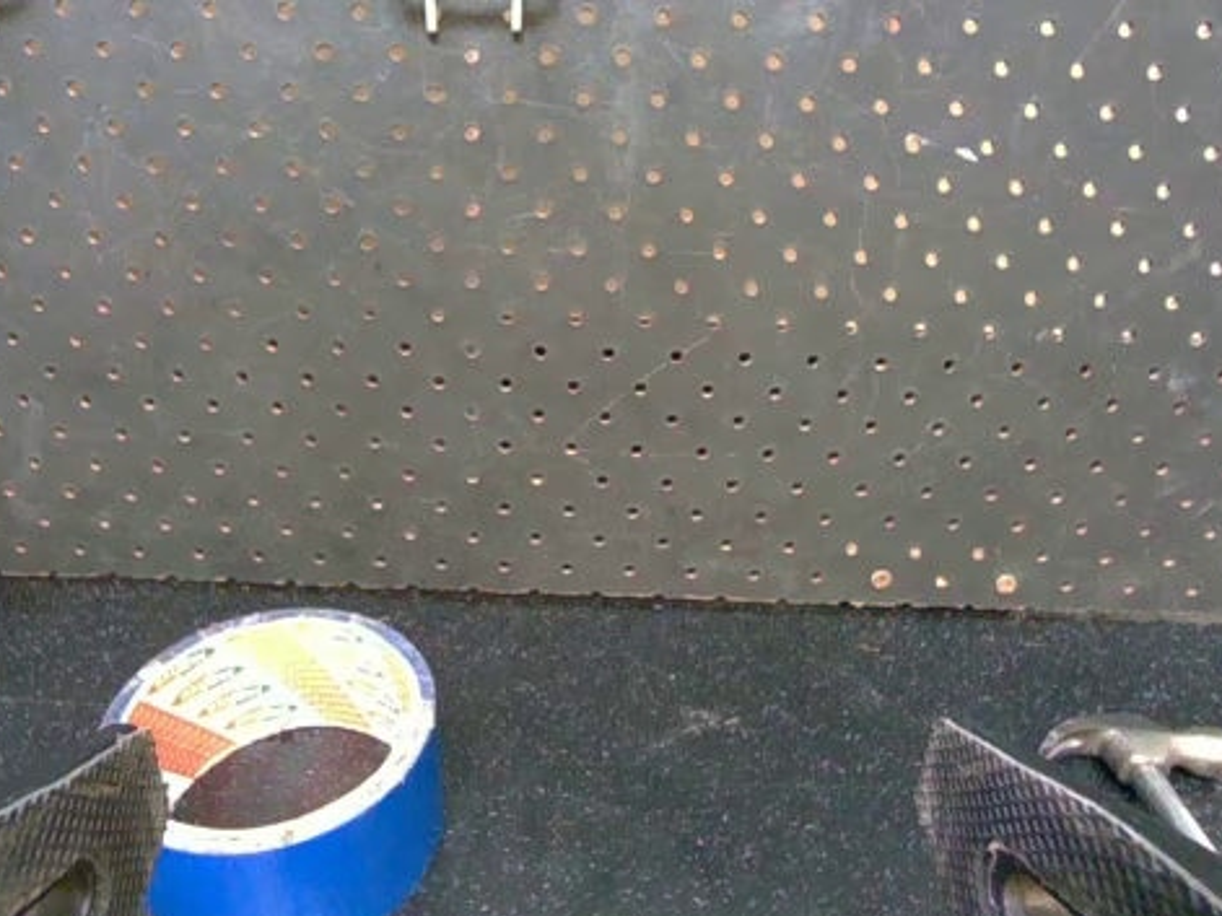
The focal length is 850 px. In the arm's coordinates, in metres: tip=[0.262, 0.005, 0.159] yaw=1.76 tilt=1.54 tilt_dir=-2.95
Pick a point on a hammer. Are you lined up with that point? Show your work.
Hammer: pixel (1135, 753)
Going straight down, the gripper lands: below the image
Offset right in the image ≈ 0.188 m
Offset up in the image ≈ 0.119 m
Image right, in the arm's axes = (cos(yaw), sin(yaw)) = (cos(1.76), sin(1.76)) = (-0.188, 0.982)
Image up, in the arm's axes = (-sin(yaw), cos(yaw)) = (-0.982, -0.188)
Move = offset right × image right + offset up × image up = 0.188 × (-0.188, 0.982) + 0.119 × (-0.982, -0.188) = (-0.152, 0.162) m
Goal = tip + move = (0.262, 0.005) + (-0.152, 0.162) = (0.110, 0.167) m
Length of the move = √((-0.152)² + 0.162²) = 0.222 m
Lined up (within 0.02 m)? 0.222 ≥ 0.02, so no
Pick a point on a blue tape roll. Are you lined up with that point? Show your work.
Blue tape roll: pixel (278, 753)
Going straight down, the gripper lands: below the image
Offset right in the image ≈ -0.089 m
Offset up in the image ≈ 0.126 m
Image right, in the arm's axes = (cos(yaw), sin(yaw)) = (cos(1.76), sin(1.76)) = (-0.188, 0.982)
Image up, in the arm's axes = (-sin(yaw), cos(yaw)) = (-0.982, -0.188)
Move = offset right × image right + offset up × image up = -0.089 × (-0.188, 0.982) + 0.126 × (-0.982, -0.188) = (-0.107, -0.111) m
Goal = tip + move = (0.262, 0.005) + (-0.107, -0.111) = (0.155, -0.106) m
Length of the move = √((-0.107)² + (-0.111)²) = 0.154 m
Lined up (within 0.02 m)? 0.154 ≥ 0.02, so no
